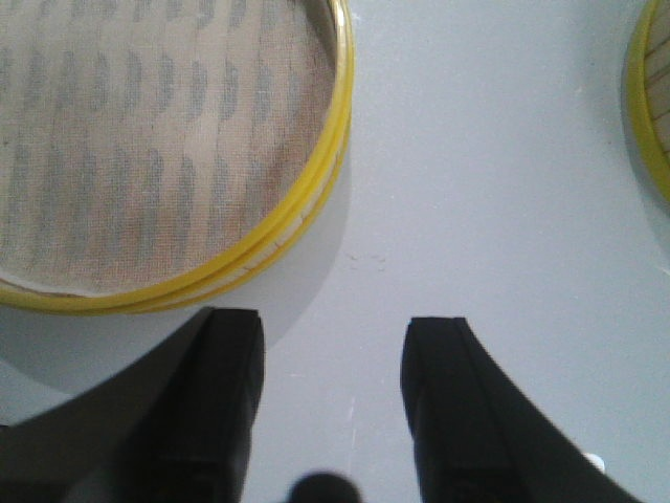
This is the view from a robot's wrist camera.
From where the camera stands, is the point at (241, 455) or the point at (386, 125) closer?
The point at (241, 455).
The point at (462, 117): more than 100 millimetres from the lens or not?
Yes.
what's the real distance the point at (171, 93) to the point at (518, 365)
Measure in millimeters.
222 millimetres.
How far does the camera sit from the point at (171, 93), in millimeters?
255 millimetres.
